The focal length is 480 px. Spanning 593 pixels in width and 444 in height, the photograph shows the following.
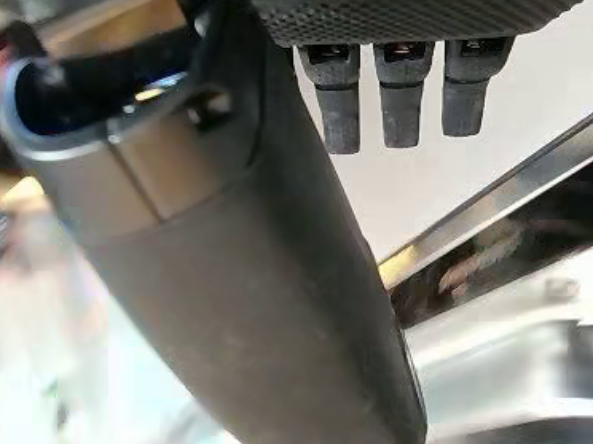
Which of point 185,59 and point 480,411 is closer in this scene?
point 185,59

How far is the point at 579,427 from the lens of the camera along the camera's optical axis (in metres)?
0.107

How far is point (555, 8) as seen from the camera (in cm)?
7.2

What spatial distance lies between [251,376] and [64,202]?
35mm

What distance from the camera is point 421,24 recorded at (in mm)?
77

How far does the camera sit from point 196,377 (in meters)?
0.075

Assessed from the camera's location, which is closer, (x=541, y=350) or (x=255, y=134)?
(x=255, y=134)

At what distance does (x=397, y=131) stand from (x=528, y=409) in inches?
3.70

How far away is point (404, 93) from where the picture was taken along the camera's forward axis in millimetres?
148

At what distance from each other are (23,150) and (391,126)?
0.118 meters

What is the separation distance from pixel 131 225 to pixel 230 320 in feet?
0.058

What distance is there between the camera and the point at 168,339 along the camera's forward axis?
0.074 metres

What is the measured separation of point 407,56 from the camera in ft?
0.434

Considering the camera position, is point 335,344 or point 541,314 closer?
point 335,344

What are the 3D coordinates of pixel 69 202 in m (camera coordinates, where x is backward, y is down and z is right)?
(-0.065, -0.002, -0.028)

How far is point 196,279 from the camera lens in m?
0.064

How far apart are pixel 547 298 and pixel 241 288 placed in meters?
0.087

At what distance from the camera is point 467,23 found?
77mm

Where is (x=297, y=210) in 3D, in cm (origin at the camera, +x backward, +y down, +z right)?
(-6.8, -0.2, 0.0)

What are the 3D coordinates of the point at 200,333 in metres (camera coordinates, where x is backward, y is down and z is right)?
(-0.069, 0.016, -0.013)
